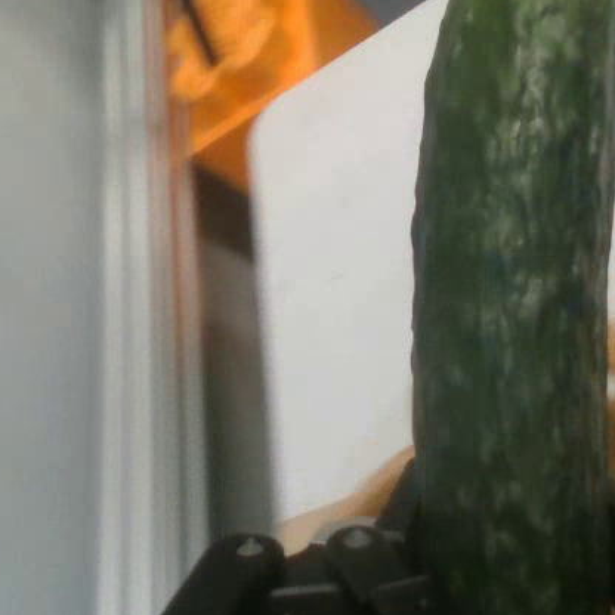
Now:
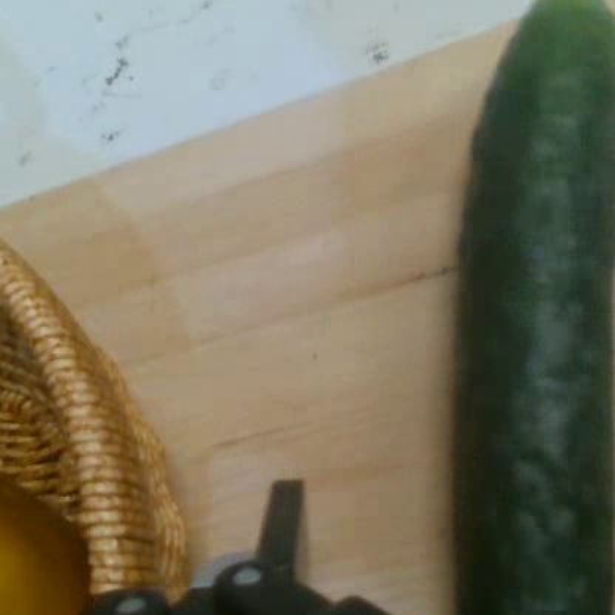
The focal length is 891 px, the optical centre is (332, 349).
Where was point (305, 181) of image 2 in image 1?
out of view
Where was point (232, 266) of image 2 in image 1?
out of view
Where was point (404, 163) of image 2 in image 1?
out of view
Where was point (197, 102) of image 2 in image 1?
out of view
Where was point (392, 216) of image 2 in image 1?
out of view
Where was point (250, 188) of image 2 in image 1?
out of view
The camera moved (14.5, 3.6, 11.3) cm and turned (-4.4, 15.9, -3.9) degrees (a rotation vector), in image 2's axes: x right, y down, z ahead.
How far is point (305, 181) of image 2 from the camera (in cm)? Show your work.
In image 1: out of view, so can't triangulate
Depth by eye ≈ 26.9 cm
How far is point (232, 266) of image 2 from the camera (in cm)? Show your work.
In image 1: out of view, so can't triangulate
Depth by eye ≈ 26.9 cm
